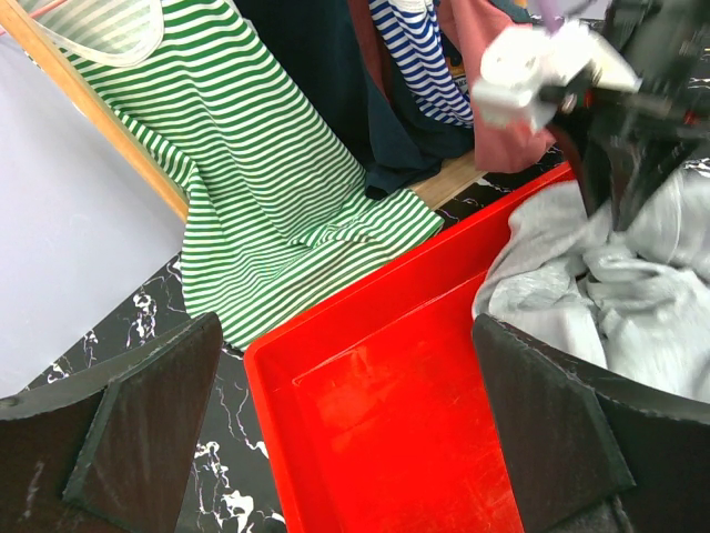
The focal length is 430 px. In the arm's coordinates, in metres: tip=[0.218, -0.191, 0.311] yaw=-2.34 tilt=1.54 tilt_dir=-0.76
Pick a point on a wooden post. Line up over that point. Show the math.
Wooden post: at (134, 150)
Where the gripper would land: (469, 499)
Offset right in the picture ≈ -0.273 m
Offset up in the picture ≈ 0.309 m
Picture right, in the arm's axes = (cos(yaw), sin(yaw)) = (cos(-2.34), sin(-2.34)) = (-0.696, -0.718)
Picture up, in the arm's axes = (-sin(yaw), cos(yaw)) = (0.718, -0.696)
Move = offset right · picture right + offset up · picture up = -0.273 · (-0.696, -0.718) + 0.309 · (0.718, -0.696) = (0.412, -0.019) m
New position = tip + move = (0.218, -0.191) + (0.412, -0.019) = (0.630, -0.210) m
Length of the move = √(0.412² + (-0.019)²) = 0.412 m
Lined up before moving (within 0.02 m)? 0.412 ≥ 0.02, so no
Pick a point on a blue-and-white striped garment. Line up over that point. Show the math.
Blue-and-white striped garment: at (407, 24)
Where the gripper would land: (469, 499)
Offset right in the picture ≈ 0.034 m, after correcting for the viewing angle (in raw pixels, the point is left of the landing spot)
Offset up in the picture ≈ 0.294 m
Picture right, in the arm's axes = (cos(yaw), sin(yaw)) = (cos(-2.34), sin(-2.34)) = (-0.696, -0.718)
Picture up, in the arm's axes = (-sin(yaw), cos(yaw)) = (0.718, -0.696)
Move = offset right · picture right + offset up · picture up = 0.034 · (-0.696, -0.718) + 0.294 · (0.718, -0.696) = (0.187, -0.229) m
New position = tip + move = (0.218, -0.191) + (0.187, -0.229) = (0.405, -0.420) m
Length of the move = √(0.187² + (-0.229)²) = 0.296 m
Lined up before moving (within 0.02 m)? 0.296 ≥ 0.02, so no
